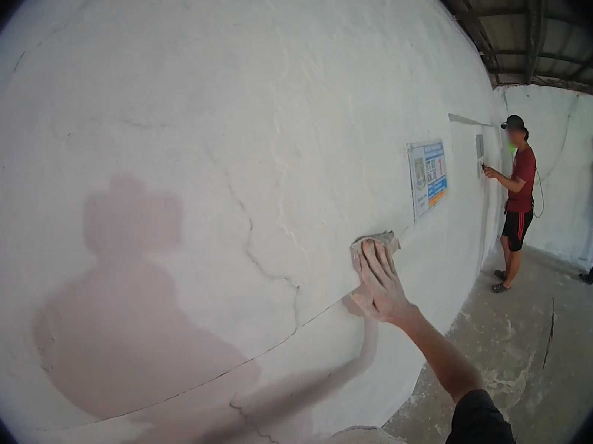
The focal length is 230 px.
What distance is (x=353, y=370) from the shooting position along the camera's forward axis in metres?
0.465

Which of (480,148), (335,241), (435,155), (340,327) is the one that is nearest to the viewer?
(335,241)

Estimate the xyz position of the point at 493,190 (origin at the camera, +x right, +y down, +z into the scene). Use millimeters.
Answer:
(2224, -361, 1843)

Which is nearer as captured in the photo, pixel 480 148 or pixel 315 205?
pixel 315 205

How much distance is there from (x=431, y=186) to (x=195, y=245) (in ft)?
1.729

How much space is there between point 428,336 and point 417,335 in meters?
0.023

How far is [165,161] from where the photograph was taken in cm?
17.3

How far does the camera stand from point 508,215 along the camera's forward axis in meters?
1.519

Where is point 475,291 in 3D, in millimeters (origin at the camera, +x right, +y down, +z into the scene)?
(1897, 733, 1794)

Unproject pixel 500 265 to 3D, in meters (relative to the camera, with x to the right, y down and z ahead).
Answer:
(2.452, 0.512, 1.879)

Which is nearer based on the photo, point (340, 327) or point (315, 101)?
point (315, 101)

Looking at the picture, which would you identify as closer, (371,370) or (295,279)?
(295,279)

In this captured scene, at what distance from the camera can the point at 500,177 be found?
1.200 metres

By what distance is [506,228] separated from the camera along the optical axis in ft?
5.050

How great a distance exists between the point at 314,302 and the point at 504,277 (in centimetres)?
275.1

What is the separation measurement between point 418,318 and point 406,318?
0.080 feet

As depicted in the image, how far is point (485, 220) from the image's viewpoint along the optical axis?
1758 mm

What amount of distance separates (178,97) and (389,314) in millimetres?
435

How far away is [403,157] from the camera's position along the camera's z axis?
0.394 metres

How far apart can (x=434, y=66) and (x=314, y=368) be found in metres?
0.868

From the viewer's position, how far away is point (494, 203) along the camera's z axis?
1.935m

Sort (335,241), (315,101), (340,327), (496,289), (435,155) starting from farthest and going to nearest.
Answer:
(496,289) → (435,155) → (340,327) → (335,241) → (315,101)

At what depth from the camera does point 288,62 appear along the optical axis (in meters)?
0.232
